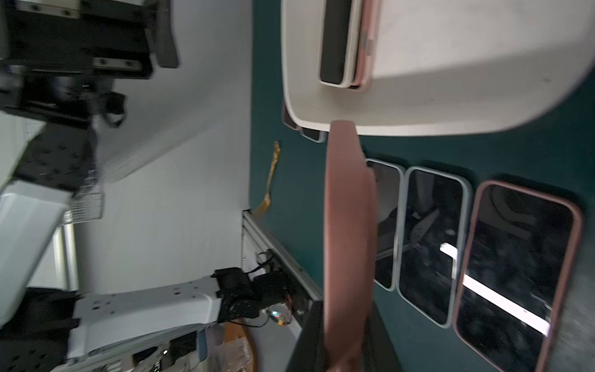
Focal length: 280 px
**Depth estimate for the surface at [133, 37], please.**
297 millimetres

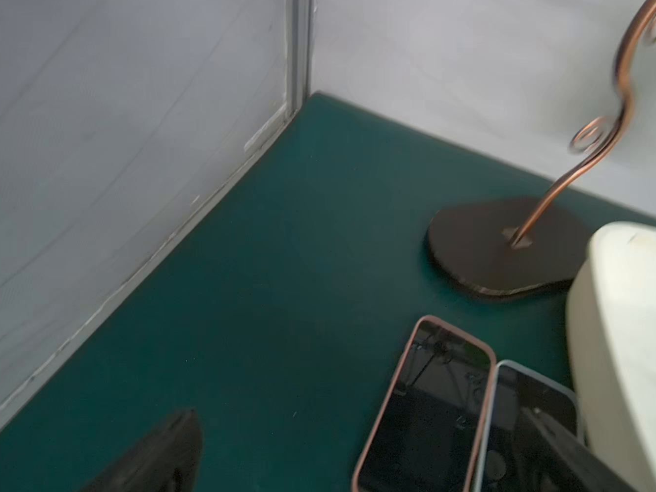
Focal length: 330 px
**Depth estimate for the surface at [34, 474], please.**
224 millimetres

